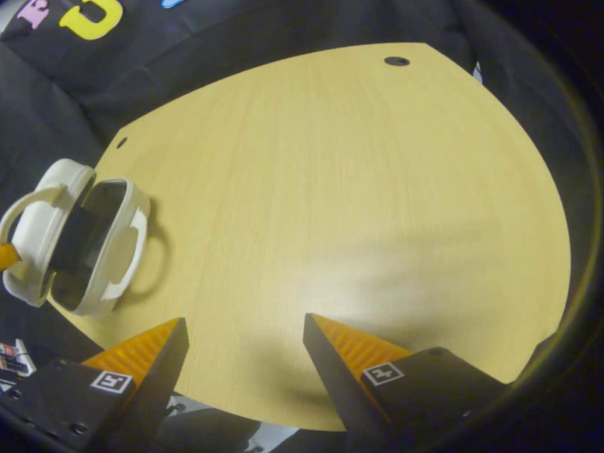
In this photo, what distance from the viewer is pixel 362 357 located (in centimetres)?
9.7

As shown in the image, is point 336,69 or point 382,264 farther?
point 336,69

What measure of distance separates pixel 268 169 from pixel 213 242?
0.144 metres

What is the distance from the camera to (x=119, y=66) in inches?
22.18

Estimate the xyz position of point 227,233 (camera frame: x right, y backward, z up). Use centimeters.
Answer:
(-10.0, -31.0, -1.1)

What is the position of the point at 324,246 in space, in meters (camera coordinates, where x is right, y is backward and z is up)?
(0.026, -0.267, -0.025)

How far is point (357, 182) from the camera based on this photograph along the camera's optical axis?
0.290m

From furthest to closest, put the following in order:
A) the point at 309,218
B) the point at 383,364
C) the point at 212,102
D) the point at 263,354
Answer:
the point at 212,102
the point at 309,218
the point at 263,354
the point at 383,364

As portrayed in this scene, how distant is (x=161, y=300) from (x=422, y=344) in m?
0.342

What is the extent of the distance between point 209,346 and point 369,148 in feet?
1.170

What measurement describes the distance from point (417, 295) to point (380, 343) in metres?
0.126

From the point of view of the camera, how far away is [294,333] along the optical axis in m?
0.232

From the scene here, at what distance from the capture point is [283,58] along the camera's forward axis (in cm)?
54.4

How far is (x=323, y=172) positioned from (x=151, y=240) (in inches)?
11.92

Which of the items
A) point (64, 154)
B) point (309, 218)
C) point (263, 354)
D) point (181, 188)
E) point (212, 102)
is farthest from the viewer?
point (64, 154)

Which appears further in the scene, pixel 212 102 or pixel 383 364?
pixel 212 102

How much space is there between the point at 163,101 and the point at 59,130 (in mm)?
609

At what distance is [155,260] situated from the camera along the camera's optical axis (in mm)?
324

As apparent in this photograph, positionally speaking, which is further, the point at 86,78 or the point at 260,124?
the point at 86,78

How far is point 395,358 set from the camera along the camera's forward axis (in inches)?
3.64

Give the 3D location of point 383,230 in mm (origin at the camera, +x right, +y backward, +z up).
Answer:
(92, -257, -6)

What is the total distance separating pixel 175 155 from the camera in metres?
0.431

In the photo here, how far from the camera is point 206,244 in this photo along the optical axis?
12.26 inches
